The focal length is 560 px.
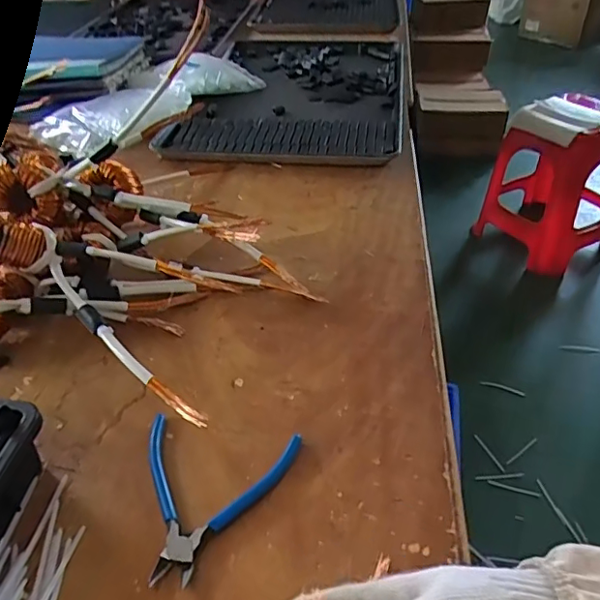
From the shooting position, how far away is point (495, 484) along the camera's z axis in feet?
4.062

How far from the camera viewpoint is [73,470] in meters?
0.462

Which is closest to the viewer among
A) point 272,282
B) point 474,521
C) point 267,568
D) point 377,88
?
point 267,568

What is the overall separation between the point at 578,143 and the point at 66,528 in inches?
69.40

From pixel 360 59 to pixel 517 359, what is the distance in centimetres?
88.8

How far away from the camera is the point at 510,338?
1576 mm

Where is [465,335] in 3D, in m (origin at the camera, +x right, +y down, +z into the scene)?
(0.458, 0.098, 1.540)

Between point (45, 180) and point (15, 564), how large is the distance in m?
0.398

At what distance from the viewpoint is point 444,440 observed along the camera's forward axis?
0.477 metres

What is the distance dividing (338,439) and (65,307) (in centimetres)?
30.0

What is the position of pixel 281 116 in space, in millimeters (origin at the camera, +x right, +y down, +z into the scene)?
(-33, -324, 984)

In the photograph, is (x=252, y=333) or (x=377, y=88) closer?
(x=252, y=333)

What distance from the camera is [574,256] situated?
1.818 m

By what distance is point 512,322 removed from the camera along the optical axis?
1650 mm

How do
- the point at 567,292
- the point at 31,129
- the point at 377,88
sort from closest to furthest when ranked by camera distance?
the point at 31,129
the point at 377,88
the point at 567,292

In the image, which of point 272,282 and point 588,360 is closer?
point 272,282

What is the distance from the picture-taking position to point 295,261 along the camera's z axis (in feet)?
2.185

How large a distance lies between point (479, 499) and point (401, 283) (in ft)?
2.580

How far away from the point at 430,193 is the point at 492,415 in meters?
1.464

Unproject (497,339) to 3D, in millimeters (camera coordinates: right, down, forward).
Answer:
(555, 110, 1564)

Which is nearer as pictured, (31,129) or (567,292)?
(31,129)

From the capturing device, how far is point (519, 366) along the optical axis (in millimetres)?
1506

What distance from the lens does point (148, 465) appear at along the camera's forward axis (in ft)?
1.499
